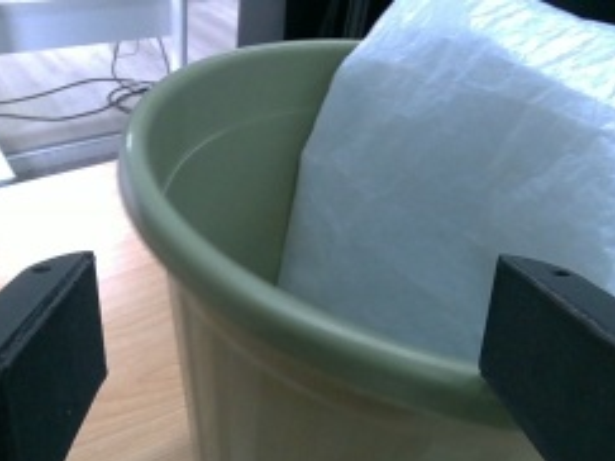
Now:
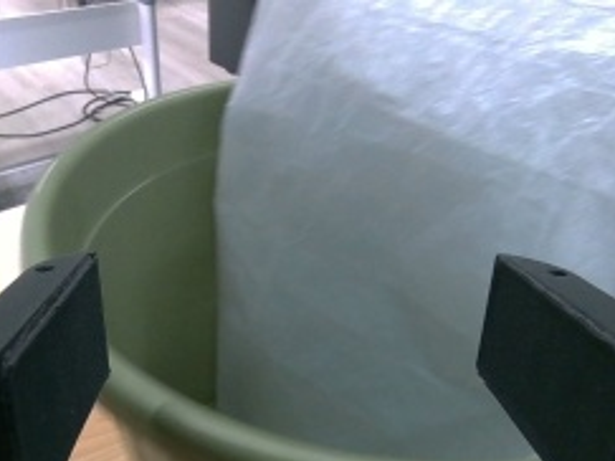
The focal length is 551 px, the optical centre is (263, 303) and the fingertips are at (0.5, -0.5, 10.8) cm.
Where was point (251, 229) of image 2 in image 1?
[339, 180]
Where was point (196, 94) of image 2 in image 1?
[298, 47]
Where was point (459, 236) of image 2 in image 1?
[559, 188]
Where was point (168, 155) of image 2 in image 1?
[260, 104]
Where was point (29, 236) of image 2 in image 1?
[129, 158]
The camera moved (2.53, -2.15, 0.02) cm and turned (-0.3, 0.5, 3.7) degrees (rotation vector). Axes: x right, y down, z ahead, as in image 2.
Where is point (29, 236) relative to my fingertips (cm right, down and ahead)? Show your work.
Match in image 1: (129, 158)
Lens distortion: small
Without the rotation = (129, 158) rotated by (0.3, -0.5, -3.7) degrees = (115, 164)
Parallax in x = 115 - 29 = 86 px
Pixels from centre = 115 - 263 = -148 px
Depth = (focal length × move right - pixels from centre × move ahead) / parallax = (551 × 2.53 - (-148) × 0.02) / 86 = (1394.03 - (-2.96)) / 86 = 1396.99 / 86 = 16.2 cm
Right of the camera = (x - centre x) × depth / focal length = (29 - 263) × 16.2 / 551 = -6.9 cm
Down from the camera = (y - centre y) × depth / focal length = (236 - 303) × 16.2 / 551 = -2.0 cm
From the fingertips = (right, down, depth) - fingertips = (-6.9, -2.0, 16.2) - (0.5, -0.5, 10.8) = (-7.4, -1.5, 5.4) cm
Would the fingertips close on that exact spot? no
